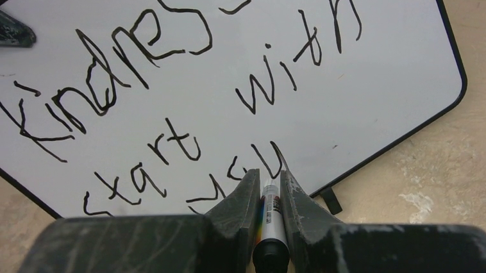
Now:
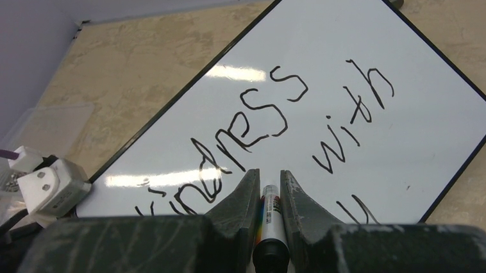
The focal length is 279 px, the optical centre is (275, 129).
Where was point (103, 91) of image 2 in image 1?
hidden
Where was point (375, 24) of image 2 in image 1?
out of view
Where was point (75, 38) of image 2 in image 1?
out of view
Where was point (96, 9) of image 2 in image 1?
out of view
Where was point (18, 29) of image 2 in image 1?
out of view
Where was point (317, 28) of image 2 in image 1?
out of view
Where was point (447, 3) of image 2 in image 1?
out of view
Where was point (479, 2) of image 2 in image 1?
out of view
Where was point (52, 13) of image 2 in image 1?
out of view
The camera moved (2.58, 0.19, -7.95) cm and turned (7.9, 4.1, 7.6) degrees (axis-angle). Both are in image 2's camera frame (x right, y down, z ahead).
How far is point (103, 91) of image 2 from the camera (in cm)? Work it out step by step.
In image 1: hidden, so can't triangulate
Depth: about 62.3 cm
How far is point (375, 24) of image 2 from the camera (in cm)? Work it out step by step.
In image 1: out of view, so can't triangulate
Depth: about 32.8 cm
